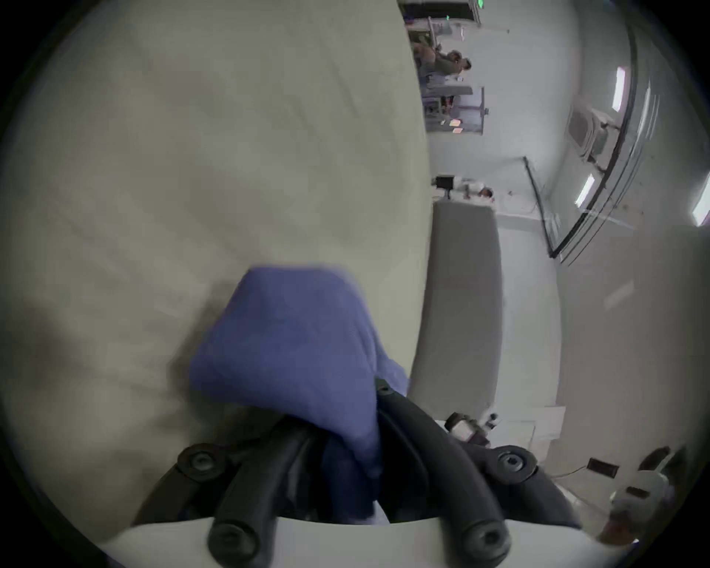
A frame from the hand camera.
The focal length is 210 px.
Depth estimate for the point at (518, 173), please.
5.51 m.
Depth estimate for the point at (500, 275), please.
1.12 m.
Depth estimate for the point at (457, 351), please.
1.02 m.
Depth estimate for the point at (464, 161), please.
6.12 m.
